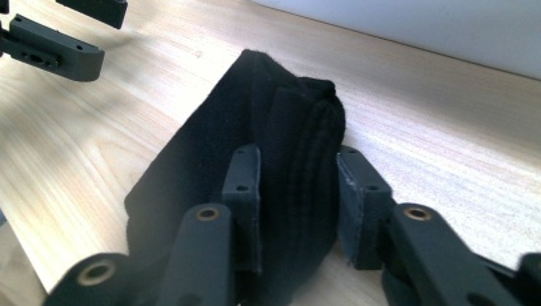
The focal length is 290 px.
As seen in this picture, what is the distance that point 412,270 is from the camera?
5.4 centimetres

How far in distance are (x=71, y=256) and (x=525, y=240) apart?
0.192 meters

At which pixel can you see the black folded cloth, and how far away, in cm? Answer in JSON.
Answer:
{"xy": [291, 160], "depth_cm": 9.0}

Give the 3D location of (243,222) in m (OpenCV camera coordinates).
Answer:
(-0.007, 0.017, 0.070)

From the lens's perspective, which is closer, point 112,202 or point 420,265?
point 420,265

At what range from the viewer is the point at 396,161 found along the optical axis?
0.111 m

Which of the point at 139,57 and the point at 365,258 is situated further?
the point at 139,57

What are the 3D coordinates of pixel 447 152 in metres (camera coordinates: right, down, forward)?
(0.065, 0.000, 0.106)

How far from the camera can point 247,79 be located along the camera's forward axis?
11.6 cm

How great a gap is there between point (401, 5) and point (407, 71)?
2.8cm

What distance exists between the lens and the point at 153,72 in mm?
187

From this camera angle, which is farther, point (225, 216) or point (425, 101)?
point (425, 101)

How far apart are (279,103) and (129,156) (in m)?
0.109

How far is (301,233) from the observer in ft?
0.285

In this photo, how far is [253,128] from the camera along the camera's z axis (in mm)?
105

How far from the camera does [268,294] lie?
84 mm

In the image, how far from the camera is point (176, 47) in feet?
0.621

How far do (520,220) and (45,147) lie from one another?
0.254 m
